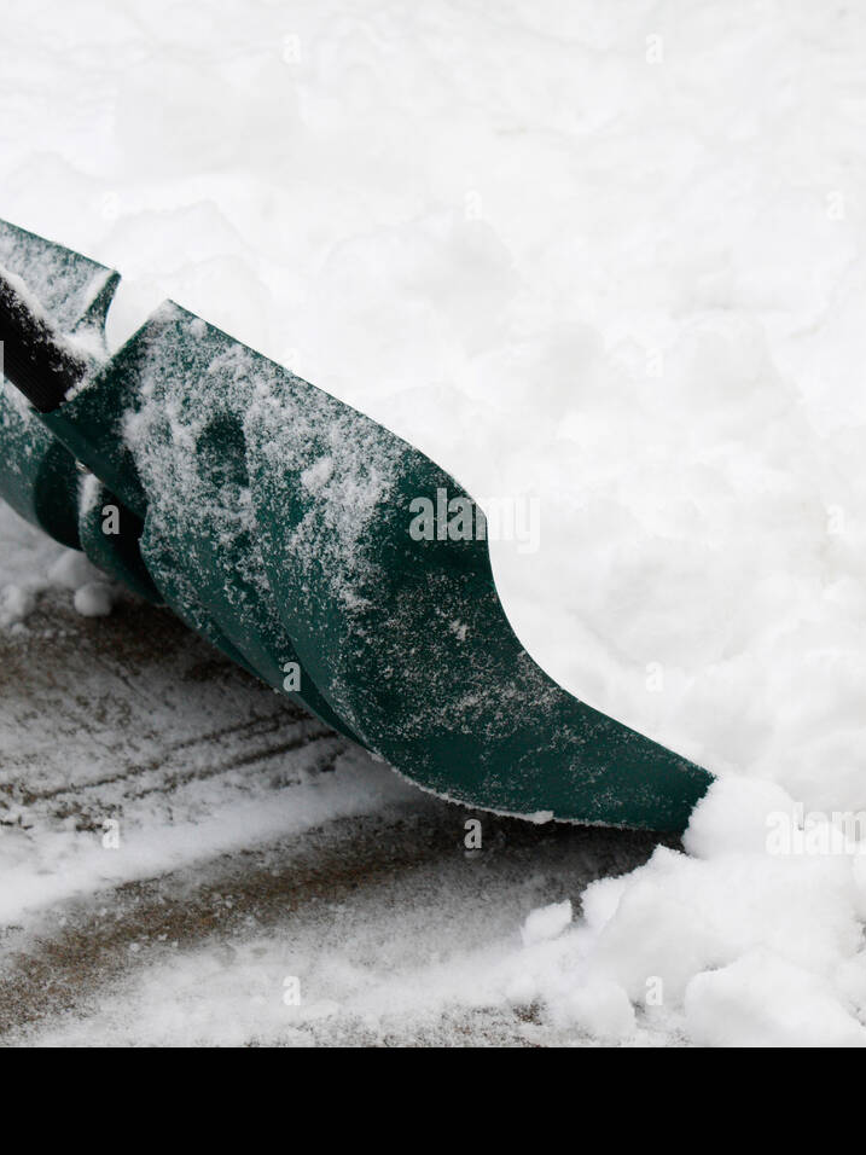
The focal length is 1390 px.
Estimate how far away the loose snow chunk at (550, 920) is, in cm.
232.2
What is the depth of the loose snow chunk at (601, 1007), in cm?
211.5
